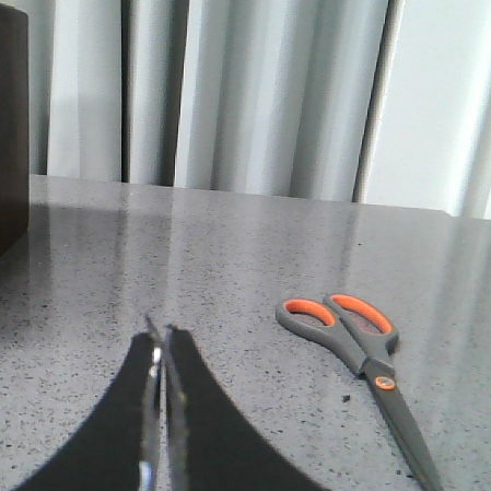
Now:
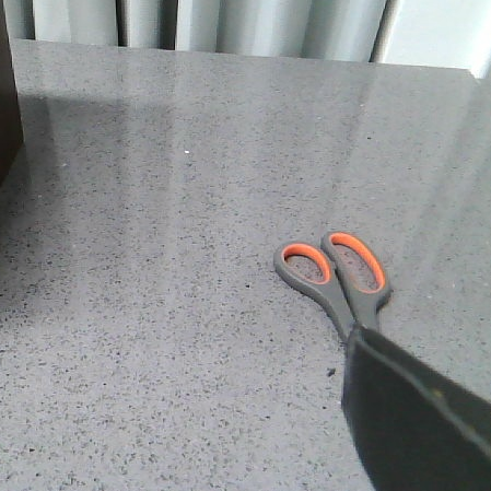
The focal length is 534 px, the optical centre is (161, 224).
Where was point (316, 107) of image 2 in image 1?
[306, 224]
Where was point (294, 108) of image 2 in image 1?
[286, 224]
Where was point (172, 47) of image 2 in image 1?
[170, 185]
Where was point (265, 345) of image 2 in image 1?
[272, 375]
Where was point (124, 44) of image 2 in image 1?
[126, 181]
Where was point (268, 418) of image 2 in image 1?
[280, 431]
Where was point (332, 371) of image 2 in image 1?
[348, 397]
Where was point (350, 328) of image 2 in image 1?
[362, 360]
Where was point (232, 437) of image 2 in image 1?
hidden
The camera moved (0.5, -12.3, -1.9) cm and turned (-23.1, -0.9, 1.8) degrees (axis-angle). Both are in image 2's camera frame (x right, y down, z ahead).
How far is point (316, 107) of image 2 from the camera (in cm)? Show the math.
In image 1: (306, 224)
Lens distortion: small
With the camera's turn undone = (306, 224) rotated by (23.1, 0.9, -1.8) degrees = (325, -10)
Disparity in y = -10 - 107 = -117 px
Pixels from centre = -10 - 224 = -234 px
Depth = (focal length · move down - pixels from centre · move ahead) / disparity = (534 · (-12.3) - (-234) · (-1.9)) / (-117) = (-6568.2 - 444.6) / (-117) = -7012.8 / (-117) = 59.9 cm
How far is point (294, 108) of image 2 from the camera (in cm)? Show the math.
In image 1: (286, 224)
Lens distortion: small
With the camera's turn undone = (286, 224) rotated by (23.1, 0.9, -1.8) degrees = (303, -9)
Disparity in y = -9 - 108 = -117 px
Pixels from centre = -9 - 224 = -233 px
Depth = (focal length · move down - pixels from centre · move ahead) / disparity = (534 · (-12.3) - (-233) · (-1.9)) / (-117) = (-6568.2 - 442.7) / (-117) = -7010.9 / (-117) = 59.9 cm
